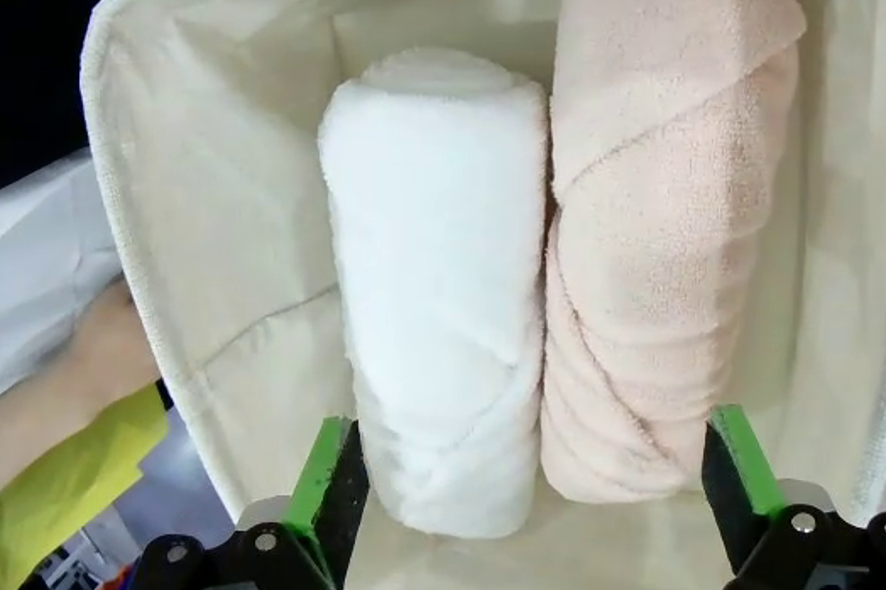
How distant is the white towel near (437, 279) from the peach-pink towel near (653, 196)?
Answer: 7.3 centimeters
